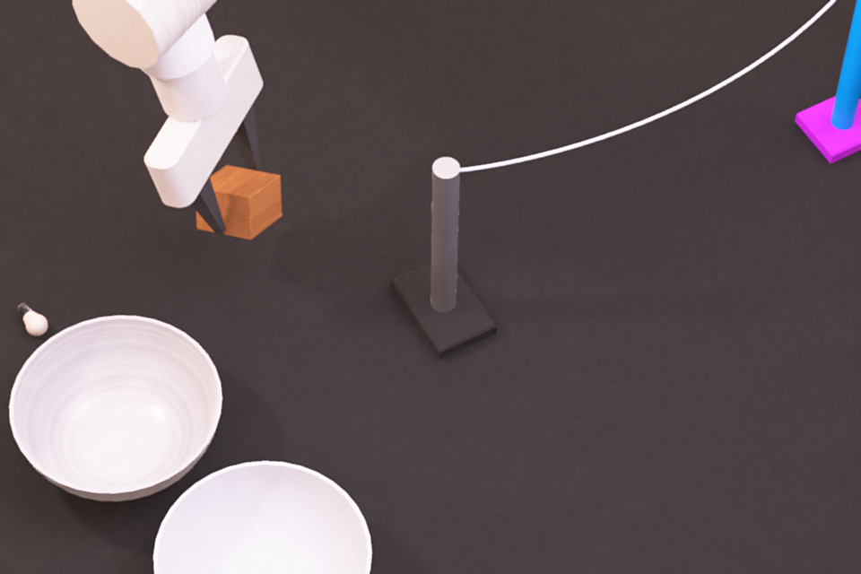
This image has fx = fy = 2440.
Input: Would you say the bowl at (x=116, y=407) lies more than 1 m from where the camera is? Reply YES or NO.
Output: YES
Input: Depth reading at the block at (x=245, y=201)? Round it.
Output: 2.2 m
Input: What distance separates the bowl at (x=116, y=407) from the bulb at (x=32, y=320)? Round it.
Output: 0.1 m
Input: Depth estimate for pixel (x=159, y=404), please. Round it.
Output: 2.2 m
Input: Please report the distance between the lens and the bulb at (x=32, y=320). Round it.
Output: 2.2 m
